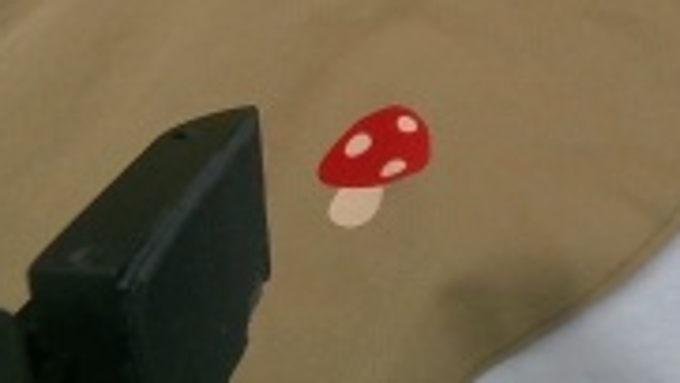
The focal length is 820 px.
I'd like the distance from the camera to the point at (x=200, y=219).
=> It's about 8.3 cm away.
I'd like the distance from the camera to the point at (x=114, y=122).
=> It's about 17.7 cm away.
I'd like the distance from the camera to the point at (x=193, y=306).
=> It's about 8.1 cm away.
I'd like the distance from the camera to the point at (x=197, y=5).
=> It's about 18.4 cm away.
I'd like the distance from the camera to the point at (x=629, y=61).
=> It's about 16.8 cm away.
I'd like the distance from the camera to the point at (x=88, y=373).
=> It's about 7.3 cm away.
